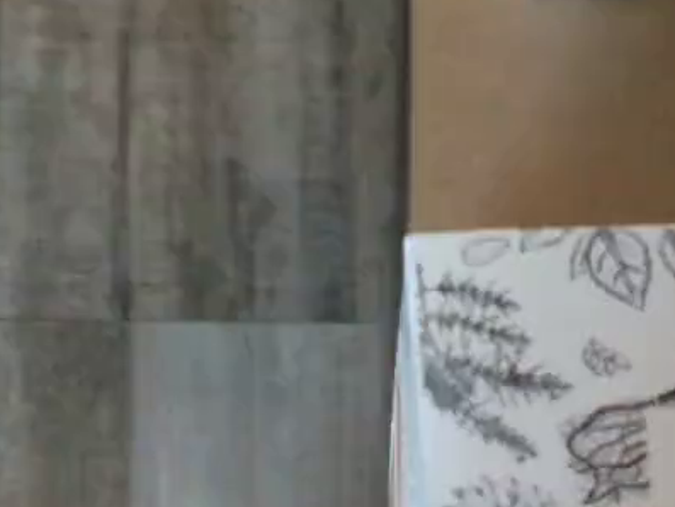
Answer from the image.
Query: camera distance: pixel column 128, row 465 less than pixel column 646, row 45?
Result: No
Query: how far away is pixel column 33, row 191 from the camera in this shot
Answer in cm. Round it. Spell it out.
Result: Thirty-nine centimetres
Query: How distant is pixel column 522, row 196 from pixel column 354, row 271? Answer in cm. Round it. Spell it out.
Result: Nine centimetres
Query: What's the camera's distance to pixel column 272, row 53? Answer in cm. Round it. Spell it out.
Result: Forty centimetres
